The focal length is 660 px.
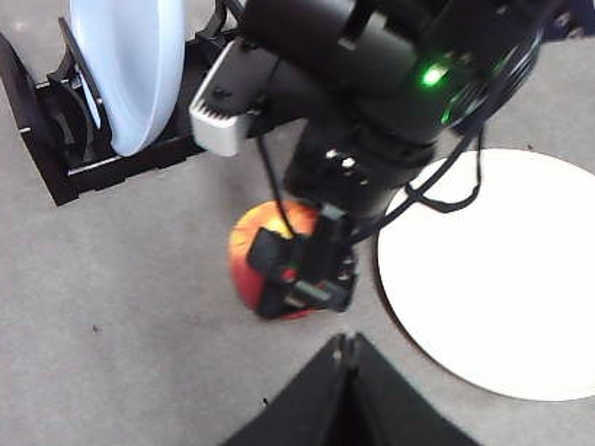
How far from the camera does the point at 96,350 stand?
443 mm

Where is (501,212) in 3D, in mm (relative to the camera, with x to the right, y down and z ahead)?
(155, -8, 494)

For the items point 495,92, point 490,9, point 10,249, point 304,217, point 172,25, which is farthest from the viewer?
point 10,249

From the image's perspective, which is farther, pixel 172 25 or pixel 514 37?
pixel 172 25

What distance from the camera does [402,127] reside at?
28.6cm

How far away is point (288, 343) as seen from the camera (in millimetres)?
442

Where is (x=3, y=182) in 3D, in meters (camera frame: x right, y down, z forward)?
(-0.224, -0.031, 0.527)

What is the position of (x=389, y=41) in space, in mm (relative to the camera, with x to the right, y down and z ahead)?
(37, -73, 261)

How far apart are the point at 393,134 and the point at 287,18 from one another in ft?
0.23

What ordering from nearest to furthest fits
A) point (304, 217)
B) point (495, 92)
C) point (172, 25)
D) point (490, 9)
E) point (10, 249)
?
point (490, 9) → point (495, 92) → point (304, 217) → point (172, 25) → point (10, 249)

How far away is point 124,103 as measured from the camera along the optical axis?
0.52 metres

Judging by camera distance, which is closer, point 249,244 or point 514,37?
point 514,37

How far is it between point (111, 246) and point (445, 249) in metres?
0.24

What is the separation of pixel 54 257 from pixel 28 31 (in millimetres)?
260

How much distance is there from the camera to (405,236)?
1.548 feet

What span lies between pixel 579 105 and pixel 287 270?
34.9 cm

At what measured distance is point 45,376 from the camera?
0.43m

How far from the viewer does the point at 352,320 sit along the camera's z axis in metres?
0.45

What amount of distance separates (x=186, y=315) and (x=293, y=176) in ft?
0.55

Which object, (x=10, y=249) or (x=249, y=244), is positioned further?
(x=10, y=249)

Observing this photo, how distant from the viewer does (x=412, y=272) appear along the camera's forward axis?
0.46 meters

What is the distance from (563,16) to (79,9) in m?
0.41

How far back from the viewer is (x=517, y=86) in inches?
10.79
